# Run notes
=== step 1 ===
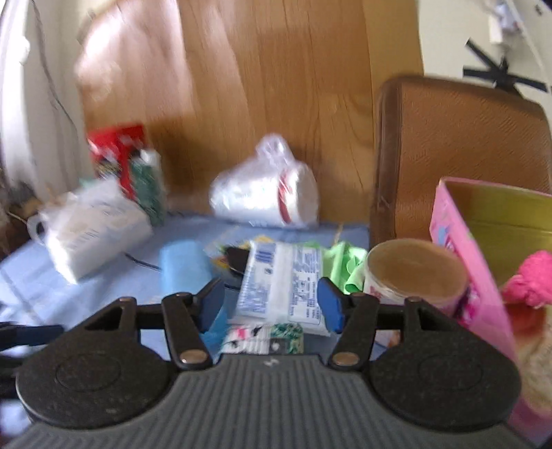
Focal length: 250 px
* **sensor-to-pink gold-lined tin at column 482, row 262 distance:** 126mm
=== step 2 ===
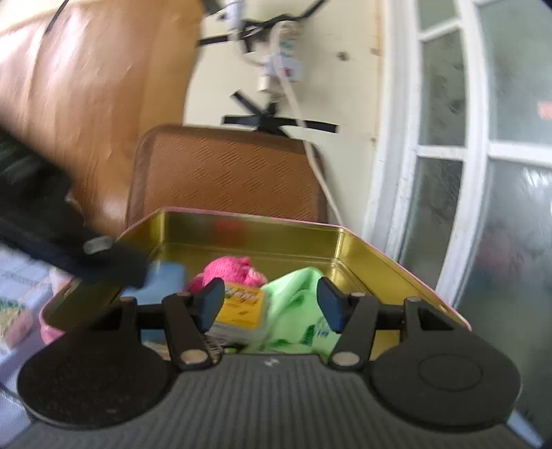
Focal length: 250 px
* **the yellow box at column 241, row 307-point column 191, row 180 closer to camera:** The yellow box at column 241, row 307
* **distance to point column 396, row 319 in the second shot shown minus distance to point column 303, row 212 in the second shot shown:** -398mm
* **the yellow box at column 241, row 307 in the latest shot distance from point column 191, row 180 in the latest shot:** 305mm
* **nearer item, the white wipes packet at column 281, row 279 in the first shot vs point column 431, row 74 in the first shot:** The white wipes packet at column 281, row 279 in the first shot
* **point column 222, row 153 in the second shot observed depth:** 445mm
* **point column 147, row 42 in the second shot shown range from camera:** 389mm
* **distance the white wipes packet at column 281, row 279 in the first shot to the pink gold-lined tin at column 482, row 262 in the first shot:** 165mm
